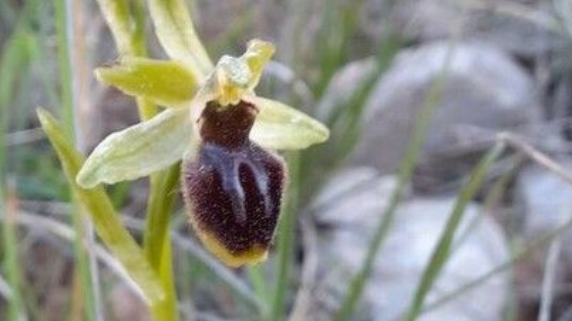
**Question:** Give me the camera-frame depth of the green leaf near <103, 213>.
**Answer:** Roughly 13.9 centimetres.

